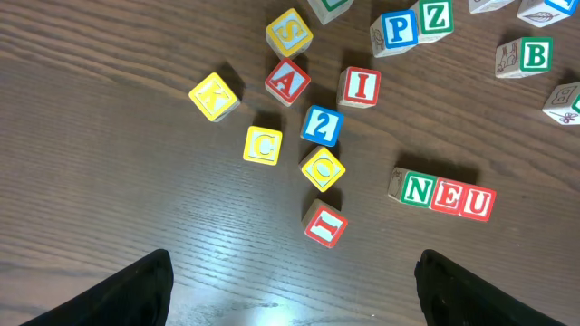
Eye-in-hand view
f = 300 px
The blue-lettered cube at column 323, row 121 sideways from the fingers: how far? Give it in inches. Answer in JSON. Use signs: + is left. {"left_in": -1.1}
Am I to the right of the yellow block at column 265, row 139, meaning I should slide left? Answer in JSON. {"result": true}
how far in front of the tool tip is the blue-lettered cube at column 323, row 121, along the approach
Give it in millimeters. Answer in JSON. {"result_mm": 173}
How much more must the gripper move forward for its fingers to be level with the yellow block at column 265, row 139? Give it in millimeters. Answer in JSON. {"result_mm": 165}
